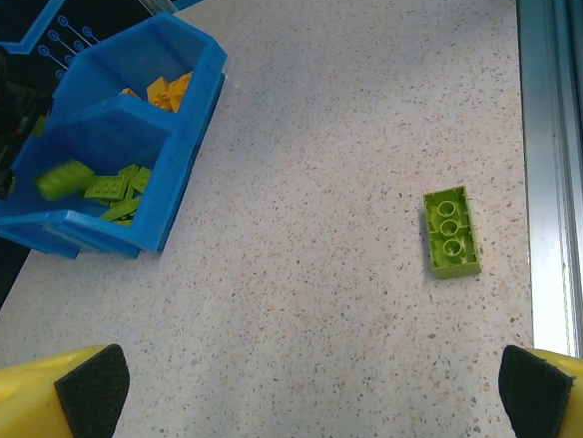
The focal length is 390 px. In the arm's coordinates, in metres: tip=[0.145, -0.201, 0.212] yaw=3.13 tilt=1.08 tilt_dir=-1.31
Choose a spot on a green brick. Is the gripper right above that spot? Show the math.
Green brick: at (448, 217)
Spot straight below the gripper: (457, 424)
Gap right in the picture ≈ 0.021 m (measured in the arm's xy plane; from this camera angle, the point appears left of the landing spot)
Gap up in the picture ≈ 0.137 m
Picture right, in the arm's axes = (cos(yaw), sin(yaw)) = (cos(3.13), sin(3.13)) = (-1.000, 0.012)
Picture up, in the arm's axes = (-sin(yaw), cos(yaw)) = (-0.012, -1.000)
Move = gap right × picture right + gap up × picture up = 0.021 × (-1.000, 0.012) + 0.137 × (-0.012, -1.000) = (-0.023, -0.137) m
Target = tip + move = (0.145, -0.201) + (-0.023, -0.137) = (0.122, -0.338) m
Distance to move = √((-0.023)² + (-0.137)²) = 0.139 m
Lined up (within 0.02 m)? 0.139 ≥ 0.02, so no
